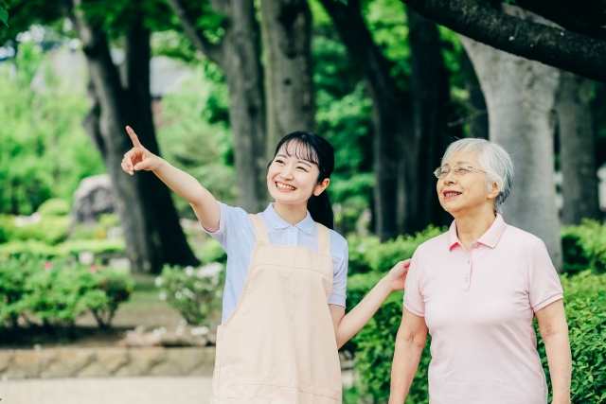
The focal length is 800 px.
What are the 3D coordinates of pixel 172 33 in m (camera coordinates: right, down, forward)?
(-3.27, -4.23, 20.08)

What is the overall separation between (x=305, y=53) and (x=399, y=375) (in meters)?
6.58

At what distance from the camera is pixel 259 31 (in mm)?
15391

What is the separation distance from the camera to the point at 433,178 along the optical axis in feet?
42.9

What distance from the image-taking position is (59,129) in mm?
37188

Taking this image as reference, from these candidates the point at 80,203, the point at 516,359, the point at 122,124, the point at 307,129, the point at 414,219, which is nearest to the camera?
the point at 516,359

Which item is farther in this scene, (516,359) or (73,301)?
(73,301)

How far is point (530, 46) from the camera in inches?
155

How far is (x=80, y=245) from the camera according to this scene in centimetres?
2592

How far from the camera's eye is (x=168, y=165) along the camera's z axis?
114 inches

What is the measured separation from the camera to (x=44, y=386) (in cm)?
809

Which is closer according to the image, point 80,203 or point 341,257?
point 341,257

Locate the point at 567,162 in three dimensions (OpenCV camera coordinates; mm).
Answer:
(4864, -731, 14711)

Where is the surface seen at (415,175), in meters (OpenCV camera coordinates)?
(1.81, -0.43, 12.88)

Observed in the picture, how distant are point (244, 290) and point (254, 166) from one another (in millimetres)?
8208

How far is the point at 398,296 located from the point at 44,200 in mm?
37519

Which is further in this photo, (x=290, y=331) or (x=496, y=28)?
(x=496, y=28)

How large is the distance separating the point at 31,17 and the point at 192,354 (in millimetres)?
7889

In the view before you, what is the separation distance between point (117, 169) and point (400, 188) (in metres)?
6.32

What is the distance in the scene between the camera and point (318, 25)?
2462 centimetres

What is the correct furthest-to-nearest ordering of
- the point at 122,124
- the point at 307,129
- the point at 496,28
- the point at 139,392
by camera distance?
the point at 122,124 > the point at 307,129 > the point at 139,392 > the point at 496,28

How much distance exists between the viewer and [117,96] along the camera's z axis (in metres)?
15.9

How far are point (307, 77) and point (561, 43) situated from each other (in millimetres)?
5552
